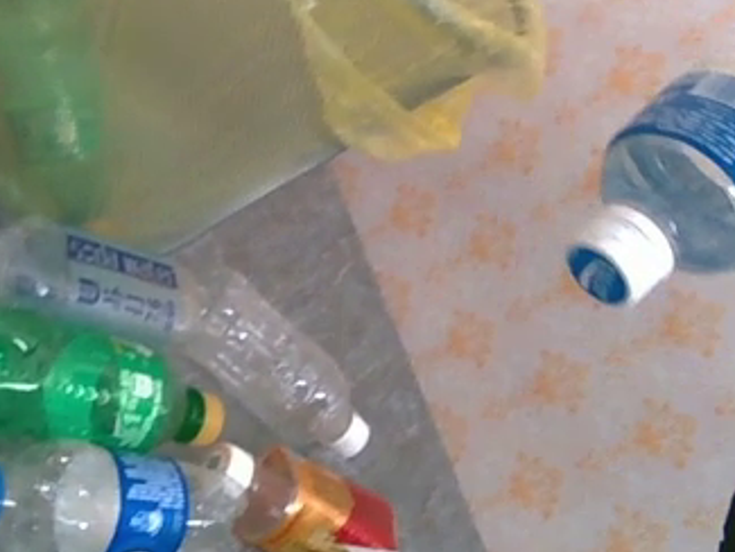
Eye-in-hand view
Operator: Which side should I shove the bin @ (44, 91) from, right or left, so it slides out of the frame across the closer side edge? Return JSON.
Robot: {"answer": "right"}
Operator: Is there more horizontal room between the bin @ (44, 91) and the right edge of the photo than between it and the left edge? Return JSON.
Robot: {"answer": "yes"}
